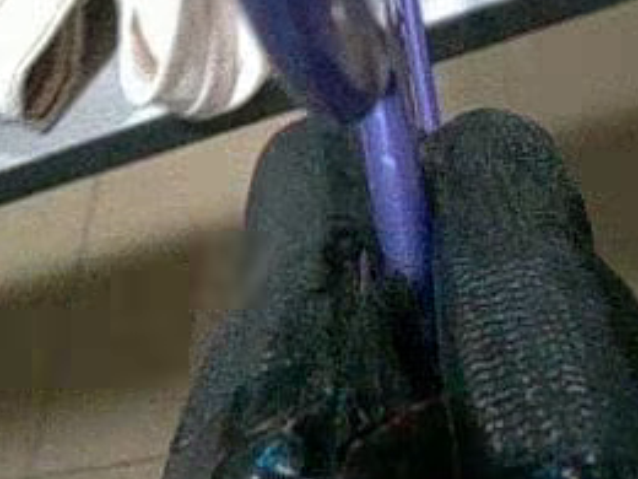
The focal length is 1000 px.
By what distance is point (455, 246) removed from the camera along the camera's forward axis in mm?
73

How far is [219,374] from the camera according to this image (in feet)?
0.217

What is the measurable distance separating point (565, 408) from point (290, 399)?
16mm

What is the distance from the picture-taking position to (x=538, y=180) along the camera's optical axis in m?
0.079

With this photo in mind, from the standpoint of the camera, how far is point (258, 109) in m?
0.298

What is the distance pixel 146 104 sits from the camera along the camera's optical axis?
30.2 cm

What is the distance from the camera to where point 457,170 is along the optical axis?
81 mm

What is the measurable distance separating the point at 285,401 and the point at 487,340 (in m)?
0.014

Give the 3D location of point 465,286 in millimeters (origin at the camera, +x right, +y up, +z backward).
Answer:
(10, -3, -69)

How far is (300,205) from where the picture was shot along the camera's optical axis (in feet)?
0.256

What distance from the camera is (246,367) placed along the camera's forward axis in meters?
0.064

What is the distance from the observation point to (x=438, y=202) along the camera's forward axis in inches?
3.10

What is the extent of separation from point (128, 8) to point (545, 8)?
5.38 inches

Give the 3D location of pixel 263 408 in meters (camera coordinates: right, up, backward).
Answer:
(-0.003, -0.010, -0.061)

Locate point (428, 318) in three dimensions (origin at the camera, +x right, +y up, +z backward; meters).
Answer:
(0.008, -0.006, -0.073)
